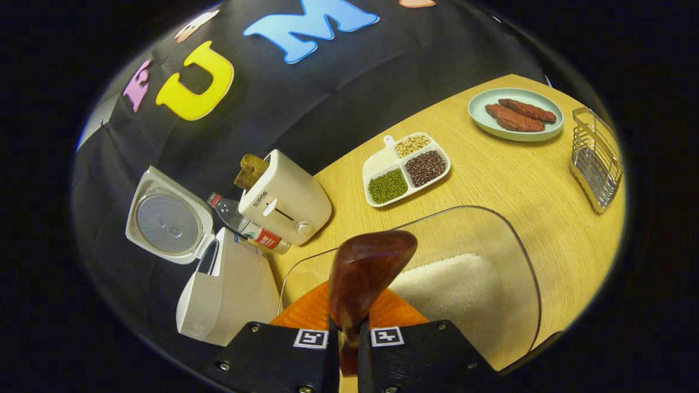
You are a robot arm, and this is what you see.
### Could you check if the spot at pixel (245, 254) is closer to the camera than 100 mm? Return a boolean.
False

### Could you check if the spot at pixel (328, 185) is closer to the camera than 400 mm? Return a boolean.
False

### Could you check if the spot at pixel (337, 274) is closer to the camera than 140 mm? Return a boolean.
True

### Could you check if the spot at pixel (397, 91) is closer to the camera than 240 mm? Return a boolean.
False

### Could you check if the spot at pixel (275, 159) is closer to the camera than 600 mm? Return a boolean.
True

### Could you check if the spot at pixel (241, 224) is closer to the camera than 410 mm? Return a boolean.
True

